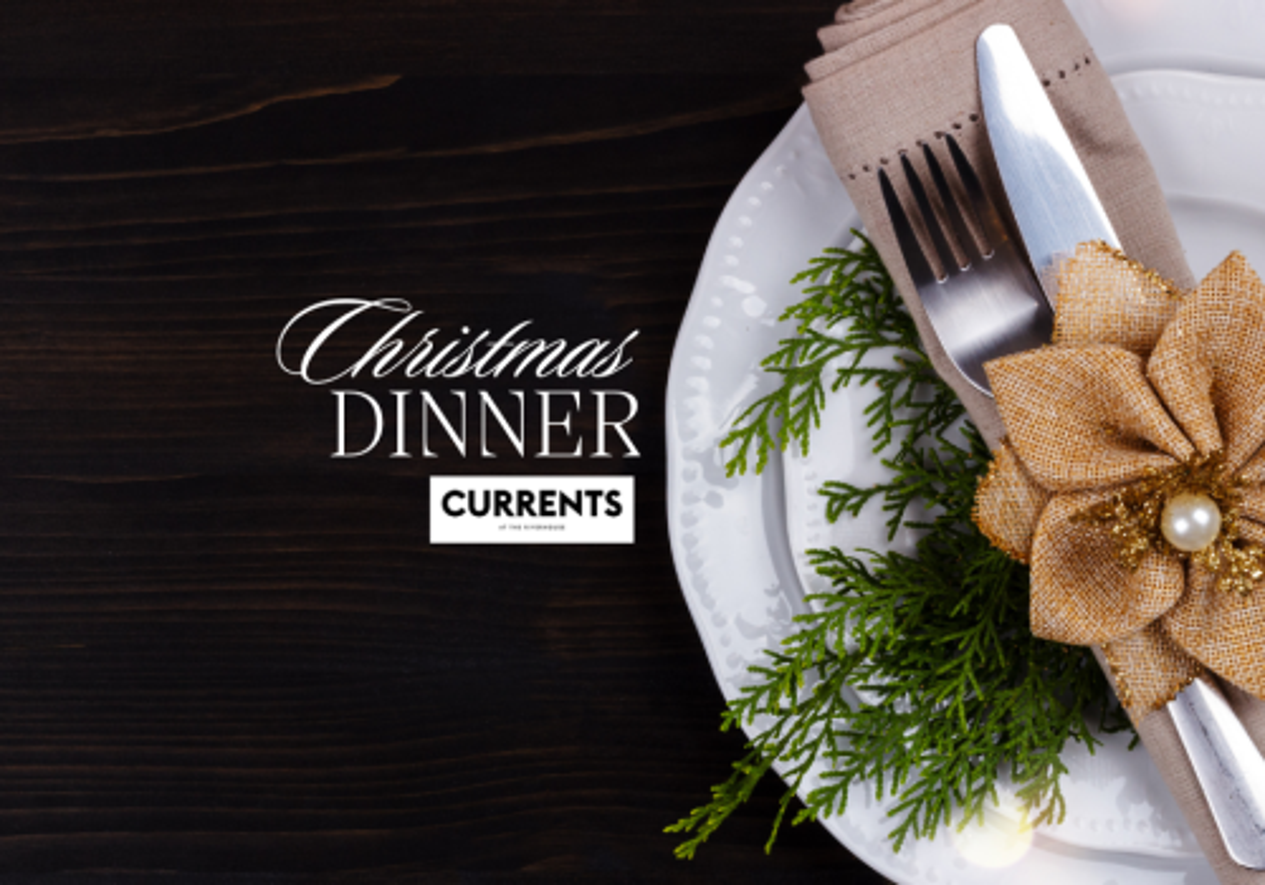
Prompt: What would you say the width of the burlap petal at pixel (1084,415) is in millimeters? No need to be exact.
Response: around 33 mm

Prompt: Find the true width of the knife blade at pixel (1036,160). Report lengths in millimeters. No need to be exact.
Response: around 18 mm

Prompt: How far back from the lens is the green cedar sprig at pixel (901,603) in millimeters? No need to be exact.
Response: around 271 mm

